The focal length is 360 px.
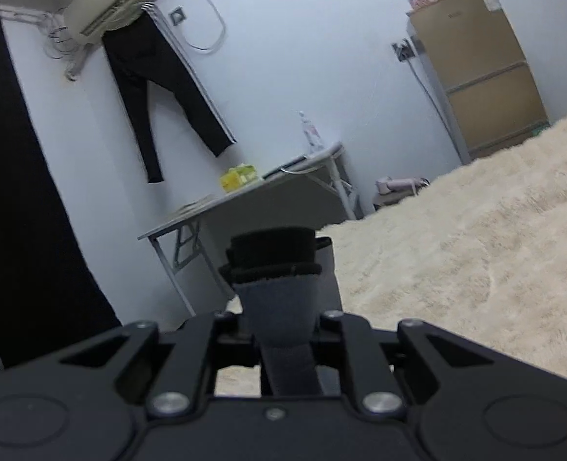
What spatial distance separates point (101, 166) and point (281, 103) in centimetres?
114.0

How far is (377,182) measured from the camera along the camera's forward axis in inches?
59.51

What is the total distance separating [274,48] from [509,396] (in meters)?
1.76

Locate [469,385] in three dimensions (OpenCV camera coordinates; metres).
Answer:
(0.035, 0.029, 0.057)

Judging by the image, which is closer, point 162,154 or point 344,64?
point 344,64

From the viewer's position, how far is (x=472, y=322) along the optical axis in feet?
1.19

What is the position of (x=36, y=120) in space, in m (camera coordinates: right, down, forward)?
(-1.368, -0.599, 1.584)

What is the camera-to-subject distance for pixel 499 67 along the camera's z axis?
39.16 inches

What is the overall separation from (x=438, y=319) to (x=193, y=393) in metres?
0.41

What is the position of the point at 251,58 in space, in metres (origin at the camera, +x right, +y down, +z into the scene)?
(-0.153, -0.835, 1.608)

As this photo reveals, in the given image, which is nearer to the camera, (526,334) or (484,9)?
(526,334)

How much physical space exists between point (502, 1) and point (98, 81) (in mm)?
2283

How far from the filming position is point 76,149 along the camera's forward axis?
5.881ft

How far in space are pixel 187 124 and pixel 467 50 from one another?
1382 mm

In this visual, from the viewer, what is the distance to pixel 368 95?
1.52 meters

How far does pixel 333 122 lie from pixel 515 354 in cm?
145.3

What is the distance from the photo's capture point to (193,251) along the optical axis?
1.87m

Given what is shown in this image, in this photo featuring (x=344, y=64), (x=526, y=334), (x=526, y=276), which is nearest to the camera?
(x=526, y=334)

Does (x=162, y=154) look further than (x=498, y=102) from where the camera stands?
Yes

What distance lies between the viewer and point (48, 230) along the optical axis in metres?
1.37

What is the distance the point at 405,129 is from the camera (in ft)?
4.99

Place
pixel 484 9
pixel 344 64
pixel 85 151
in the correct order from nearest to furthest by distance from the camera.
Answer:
pixel 484 9, pixel 344 64, pixel 85 151

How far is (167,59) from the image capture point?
1609 millimetres
